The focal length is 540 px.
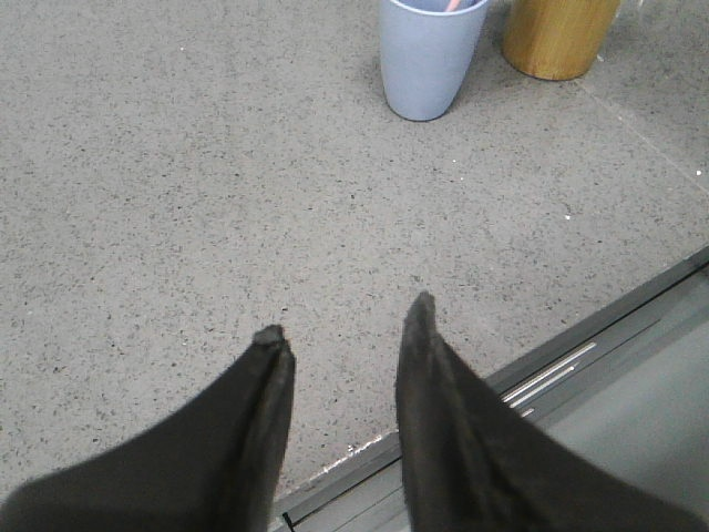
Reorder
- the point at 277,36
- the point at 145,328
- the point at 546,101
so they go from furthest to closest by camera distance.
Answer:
the point at 277,36 > the point at 546,101 > the point at 145,328

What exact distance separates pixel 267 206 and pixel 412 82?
14.2 centimetres

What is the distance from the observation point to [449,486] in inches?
3.32

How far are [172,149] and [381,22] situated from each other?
0.19 metres

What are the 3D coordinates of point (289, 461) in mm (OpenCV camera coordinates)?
(-36, 120, 297)

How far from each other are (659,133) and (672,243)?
0.360ft

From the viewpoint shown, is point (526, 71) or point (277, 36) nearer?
point (526, 71)

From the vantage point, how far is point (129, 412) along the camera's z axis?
0.31 meters

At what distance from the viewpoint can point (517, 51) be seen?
0.47 meters

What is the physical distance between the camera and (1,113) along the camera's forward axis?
1.461ft

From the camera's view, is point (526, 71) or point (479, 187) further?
point (526, 71)

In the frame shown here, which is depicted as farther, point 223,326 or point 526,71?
point 526,71

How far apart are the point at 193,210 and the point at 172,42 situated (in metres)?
0.20

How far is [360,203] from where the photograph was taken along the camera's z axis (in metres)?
0.40

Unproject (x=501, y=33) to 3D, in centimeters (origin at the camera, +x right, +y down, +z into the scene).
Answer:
(13.7, -19.5, 51.3)

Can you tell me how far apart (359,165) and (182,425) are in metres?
0.35

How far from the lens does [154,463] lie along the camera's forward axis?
2.62 inches

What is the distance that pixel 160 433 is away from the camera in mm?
75

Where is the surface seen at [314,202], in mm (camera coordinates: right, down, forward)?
(-30, -29, 399)

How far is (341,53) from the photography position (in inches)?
19.49

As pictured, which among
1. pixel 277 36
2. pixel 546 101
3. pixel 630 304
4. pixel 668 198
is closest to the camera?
pixel 630 304

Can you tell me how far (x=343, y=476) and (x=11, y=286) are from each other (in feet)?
0.80

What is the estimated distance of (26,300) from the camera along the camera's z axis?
13.79 inches
